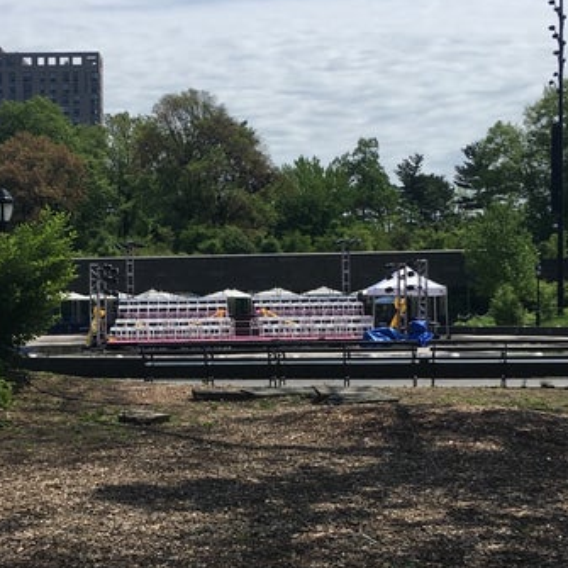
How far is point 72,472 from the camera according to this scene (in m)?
10.7

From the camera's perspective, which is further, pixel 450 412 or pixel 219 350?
pixel 219 350

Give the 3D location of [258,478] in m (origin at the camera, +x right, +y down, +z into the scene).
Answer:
(-0.24, 1.87, 10.41)

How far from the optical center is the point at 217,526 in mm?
8257

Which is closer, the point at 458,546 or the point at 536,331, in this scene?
the point at 458,546

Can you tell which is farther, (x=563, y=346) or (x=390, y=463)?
(x=563, y=346)

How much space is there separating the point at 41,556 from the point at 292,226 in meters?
73.4

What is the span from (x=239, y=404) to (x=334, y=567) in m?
10.3

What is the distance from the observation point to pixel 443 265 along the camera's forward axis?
183 ft

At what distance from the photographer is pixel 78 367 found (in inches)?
872

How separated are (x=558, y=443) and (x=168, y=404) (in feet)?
22.0

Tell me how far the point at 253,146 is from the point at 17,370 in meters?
61.9

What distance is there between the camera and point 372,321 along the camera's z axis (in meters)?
38.8

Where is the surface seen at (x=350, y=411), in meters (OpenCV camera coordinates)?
(0.94, 1.81, 15.49)

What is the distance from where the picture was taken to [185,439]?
517 inches

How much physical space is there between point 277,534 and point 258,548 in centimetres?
44

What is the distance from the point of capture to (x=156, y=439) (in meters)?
13.1

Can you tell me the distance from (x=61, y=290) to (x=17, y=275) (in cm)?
115

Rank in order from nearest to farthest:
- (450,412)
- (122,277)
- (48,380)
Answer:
1. (450,412)
2. (48,380)
3. (122,277)

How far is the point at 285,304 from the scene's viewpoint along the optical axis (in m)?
41.5

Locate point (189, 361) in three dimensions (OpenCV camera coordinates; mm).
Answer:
(-2027, 1664, 23232)

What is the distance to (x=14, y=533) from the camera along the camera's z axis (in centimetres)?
792

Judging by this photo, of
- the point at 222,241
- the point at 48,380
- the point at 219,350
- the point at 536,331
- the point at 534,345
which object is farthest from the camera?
the point at 222,241
